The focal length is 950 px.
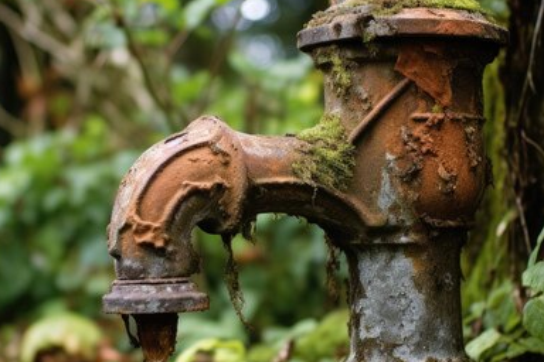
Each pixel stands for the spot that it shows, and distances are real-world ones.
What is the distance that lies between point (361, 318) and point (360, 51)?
1.86 ft

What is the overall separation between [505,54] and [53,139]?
313cm

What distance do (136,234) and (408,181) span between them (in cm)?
58

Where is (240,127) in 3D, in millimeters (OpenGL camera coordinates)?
(-174, 289, -5163)

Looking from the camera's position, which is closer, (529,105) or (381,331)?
(381,331)

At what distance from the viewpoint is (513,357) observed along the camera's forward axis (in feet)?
8.19

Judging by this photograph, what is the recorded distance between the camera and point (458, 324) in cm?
207

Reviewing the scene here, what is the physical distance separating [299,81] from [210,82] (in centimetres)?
124

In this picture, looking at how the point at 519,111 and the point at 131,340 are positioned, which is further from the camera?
the point at 519,111

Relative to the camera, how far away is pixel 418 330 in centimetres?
199

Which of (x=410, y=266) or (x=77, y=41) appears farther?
(x=77, y=41)

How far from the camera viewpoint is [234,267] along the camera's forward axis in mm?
2046

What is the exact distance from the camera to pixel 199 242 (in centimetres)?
461

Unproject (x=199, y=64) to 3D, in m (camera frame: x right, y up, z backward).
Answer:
(-0.71, 1.13, -9.18)

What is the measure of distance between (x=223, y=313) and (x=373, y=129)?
260 centimetres

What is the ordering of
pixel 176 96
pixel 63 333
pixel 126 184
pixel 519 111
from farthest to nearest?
pixel 176 96
pixel 63 333
pixel 519 111
pixel 126 184

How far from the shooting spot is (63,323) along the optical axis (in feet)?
13.4

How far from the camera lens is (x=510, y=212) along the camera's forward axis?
2.58 meters

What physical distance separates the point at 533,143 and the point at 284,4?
7.73 metres

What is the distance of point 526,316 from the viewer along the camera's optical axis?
2064 millimetres

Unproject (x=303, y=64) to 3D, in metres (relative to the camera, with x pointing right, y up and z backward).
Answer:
(0.15, 0.56, -4.55)

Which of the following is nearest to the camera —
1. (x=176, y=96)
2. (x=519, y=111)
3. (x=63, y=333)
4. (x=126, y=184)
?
(x=126, y=184)

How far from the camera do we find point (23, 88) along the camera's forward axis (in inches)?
239
